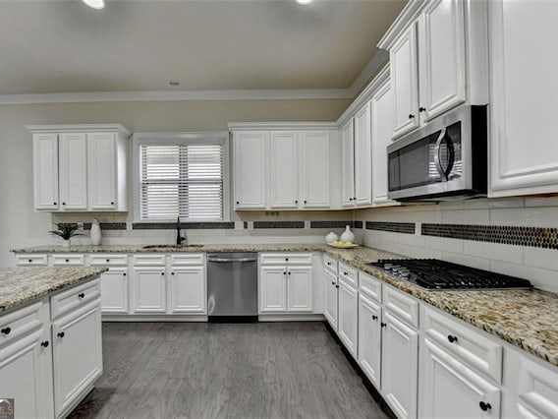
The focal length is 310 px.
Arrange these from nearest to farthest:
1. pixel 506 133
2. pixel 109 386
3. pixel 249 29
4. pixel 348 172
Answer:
pixel 506 133
pixel 109 386
pixel 249 29
pixel 348 172

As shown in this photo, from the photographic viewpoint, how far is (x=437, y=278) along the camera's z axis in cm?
167

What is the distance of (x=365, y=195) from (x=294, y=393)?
186 cm

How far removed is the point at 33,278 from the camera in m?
1.83

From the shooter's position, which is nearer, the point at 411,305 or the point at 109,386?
the point at 411,305

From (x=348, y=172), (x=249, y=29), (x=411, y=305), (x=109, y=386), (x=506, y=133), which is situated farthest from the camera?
(x=348, y=172)

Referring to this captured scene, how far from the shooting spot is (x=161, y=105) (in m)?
4.30

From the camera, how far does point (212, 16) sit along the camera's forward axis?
2616 millimetres

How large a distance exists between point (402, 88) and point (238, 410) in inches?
95.6

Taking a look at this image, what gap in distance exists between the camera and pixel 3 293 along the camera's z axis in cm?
149

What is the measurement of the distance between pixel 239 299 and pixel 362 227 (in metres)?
1.79

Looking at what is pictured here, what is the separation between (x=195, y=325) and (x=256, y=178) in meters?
1.93

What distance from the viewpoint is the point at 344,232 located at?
155 inches

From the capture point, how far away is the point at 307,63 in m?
3.51

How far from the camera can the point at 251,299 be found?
145 inches

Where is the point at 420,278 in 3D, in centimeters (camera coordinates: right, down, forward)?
(75, 37, 168)

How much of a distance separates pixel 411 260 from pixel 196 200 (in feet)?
9.40

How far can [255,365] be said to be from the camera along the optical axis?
266 centimetres

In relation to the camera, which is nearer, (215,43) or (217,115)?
(215,43)

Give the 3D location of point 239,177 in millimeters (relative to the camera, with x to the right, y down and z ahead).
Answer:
(-516, -410, 3961)

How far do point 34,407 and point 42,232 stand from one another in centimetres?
356

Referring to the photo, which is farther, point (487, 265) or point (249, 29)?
point (249, 29)

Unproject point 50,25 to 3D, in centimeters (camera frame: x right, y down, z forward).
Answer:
(-204, -164, 268)
